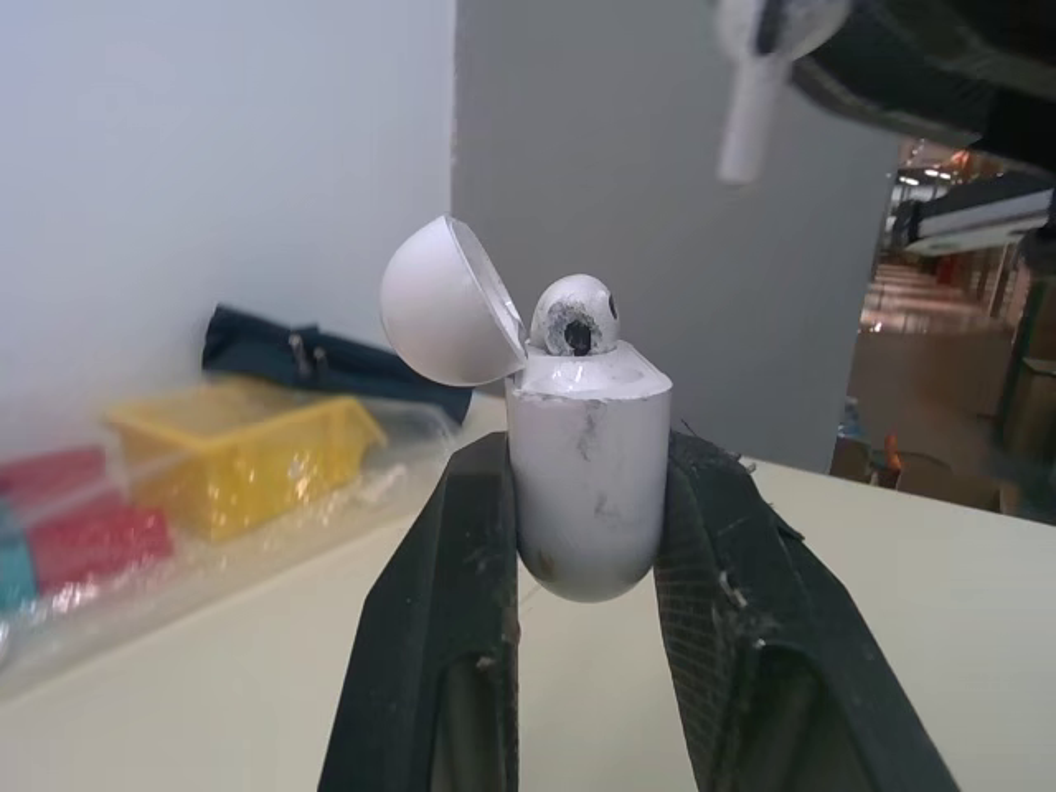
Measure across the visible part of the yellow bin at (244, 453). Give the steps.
Actual size ≈ 19.1 cm
Edges: (130, 483), (373, 421)
Size in pixels = √((373 − 130)² + (483 − 421)²) = 251 px
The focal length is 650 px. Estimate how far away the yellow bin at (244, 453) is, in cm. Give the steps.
Distance = focal length × actual size ÷ size in pixels = 650 × 19.1 ÷ 251 = 49.5 cm
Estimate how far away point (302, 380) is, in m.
0.56
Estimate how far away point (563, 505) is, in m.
0.08
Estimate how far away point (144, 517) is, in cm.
40.5
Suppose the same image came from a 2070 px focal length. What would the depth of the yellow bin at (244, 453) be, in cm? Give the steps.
Distance = focal length × actual size ÷ size in pixels = 2070 × 19.1 ÷ 251 = 157.5 cm
